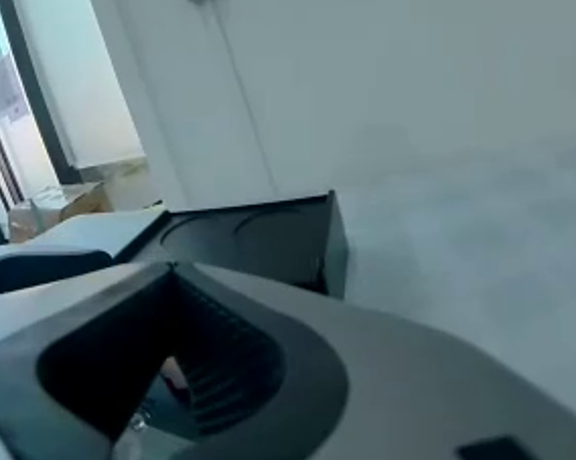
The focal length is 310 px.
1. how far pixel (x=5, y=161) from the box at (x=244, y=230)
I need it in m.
About 2.218 meters apart.
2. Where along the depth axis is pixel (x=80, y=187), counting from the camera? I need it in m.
Roughly 1.169 meters from the viewpoint.
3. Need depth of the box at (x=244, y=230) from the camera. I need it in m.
That's 0.358 meters.
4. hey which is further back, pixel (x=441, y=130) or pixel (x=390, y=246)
I think pixel (x=441, y=130).
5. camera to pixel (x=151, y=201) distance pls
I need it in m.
Maybe 1.510 meters.
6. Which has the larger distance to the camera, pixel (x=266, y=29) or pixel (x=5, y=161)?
It's pixel (x=5, y=161).
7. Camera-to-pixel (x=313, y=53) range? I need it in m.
0.629 meters or so.
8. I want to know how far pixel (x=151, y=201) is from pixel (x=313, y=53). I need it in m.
Straight line: 1.202 meters.
